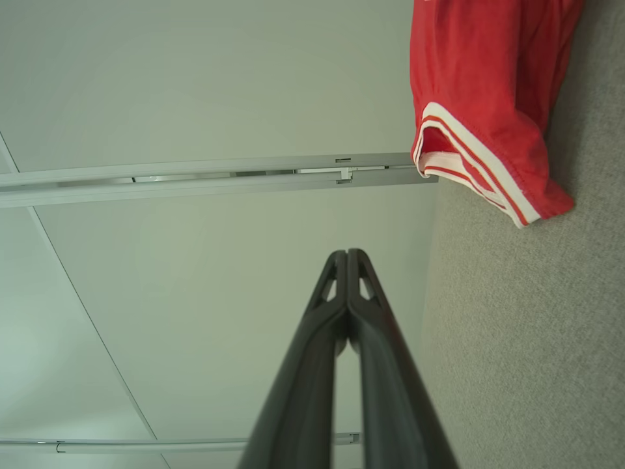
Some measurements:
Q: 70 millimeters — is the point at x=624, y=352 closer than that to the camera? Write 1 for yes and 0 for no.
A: 0
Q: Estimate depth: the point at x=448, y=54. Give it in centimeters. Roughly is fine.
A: Roughly 16 centimeters from the viewpoint.
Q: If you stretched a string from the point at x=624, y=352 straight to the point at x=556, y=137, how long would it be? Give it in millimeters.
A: Somewhere around 113 millimeters.
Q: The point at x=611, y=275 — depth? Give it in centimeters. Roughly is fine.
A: 14 centimeters from the camera.
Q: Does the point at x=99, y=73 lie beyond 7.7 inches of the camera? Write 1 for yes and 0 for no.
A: 1
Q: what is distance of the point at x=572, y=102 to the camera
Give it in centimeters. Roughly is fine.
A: It's about 15 centimeters away.
